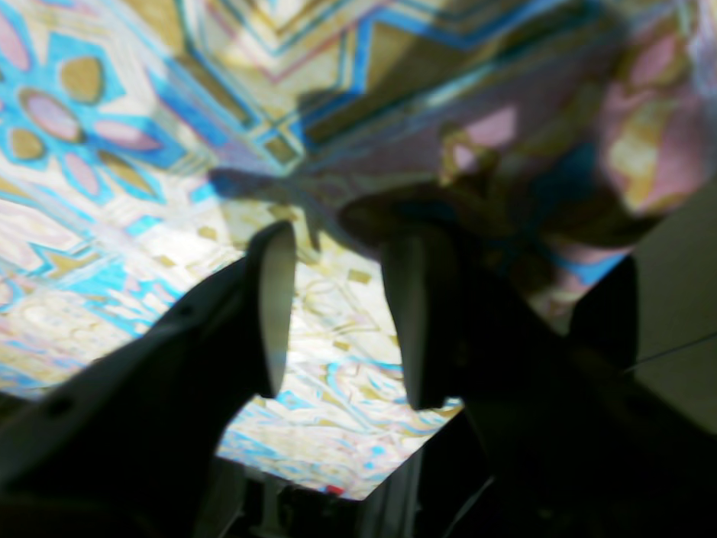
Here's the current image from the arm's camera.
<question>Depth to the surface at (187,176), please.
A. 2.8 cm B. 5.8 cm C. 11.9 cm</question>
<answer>C</answer>
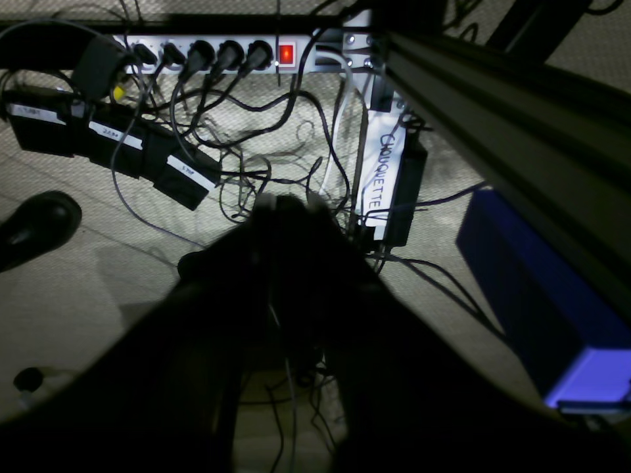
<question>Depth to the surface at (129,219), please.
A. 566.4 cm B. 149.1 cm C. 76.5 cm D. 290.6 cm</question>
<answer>C</answer>
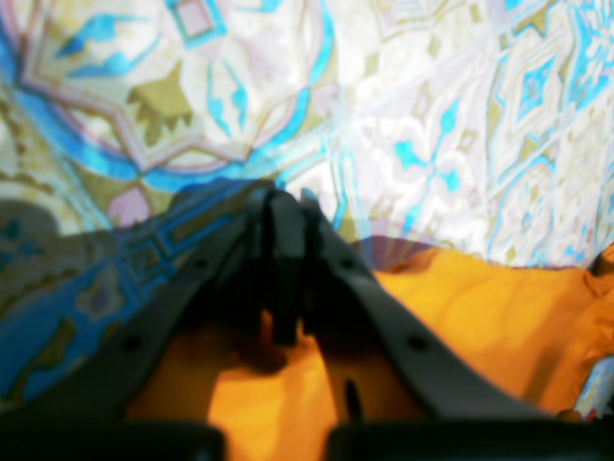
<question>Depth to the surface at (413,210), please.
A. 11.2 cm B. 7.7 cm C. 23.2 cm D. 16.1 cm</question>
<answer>D</answer>
